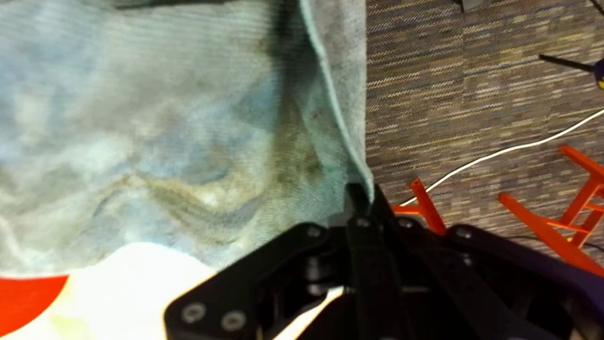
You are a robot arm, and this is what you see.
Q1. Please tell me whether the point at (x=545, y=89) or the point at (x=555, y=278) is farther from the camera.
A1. point at (x=545, y=89)

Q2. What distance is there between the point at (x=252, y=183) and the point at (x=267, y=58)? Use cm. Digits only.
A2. 6.6

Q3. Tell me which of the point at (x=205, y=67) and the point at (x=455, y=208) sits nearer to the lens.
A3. point at (x=205, y=67)

